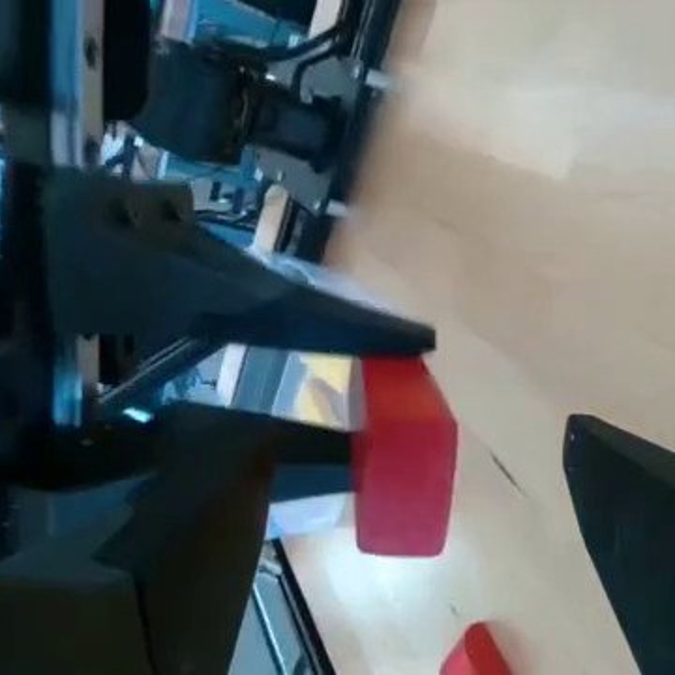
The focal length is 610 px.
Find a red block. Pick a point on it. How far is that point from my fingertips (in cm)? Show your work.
Where the fingertips would meet: at (431, 436), depth ~ 10.9 cm
Red block: at (405, 443), depth ~ 10.5 cm
Forward = object depth - fingertip depth = 10.5 - 10.9 = -0.4 cm
Right of the fingertips ~ -0.5 cm
Down from the fingertips ~ 0.1 cm
Distance = sqrt(forward**2 + right**2 + down**2) = sqrt((-0.4)**2 + (-0.5)**2 + 0.1**2) = 0.6 cm
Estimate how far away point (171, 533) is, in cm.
6.4
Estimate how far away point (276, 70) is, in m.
0.481
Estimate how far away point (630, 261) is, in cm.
25.9
